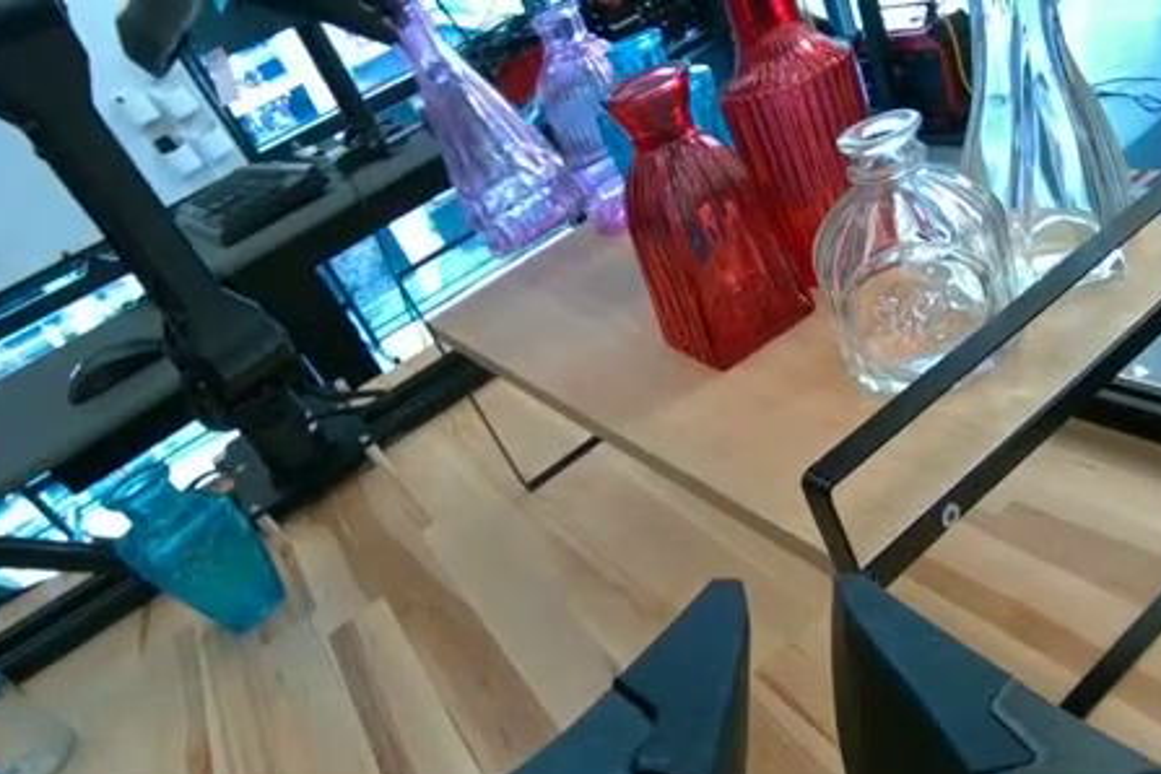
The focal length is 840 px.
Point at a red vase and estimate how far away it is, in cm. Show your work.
Location: (728, 289)
Edge pixels: (626, 84), (752, 349)
Size in the image = √((752 - 626)² + (349 - 84)²) = 293 px
Physical size ≈ 11.2 cm
Distance from the camera = focal length × physical size / size in the image = 840 × 11.2 / 293 = 32.1 cm
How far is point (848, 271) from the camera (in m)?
0.280
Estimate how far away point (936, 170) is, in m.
0.272
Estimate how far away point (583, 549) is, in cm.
54.6
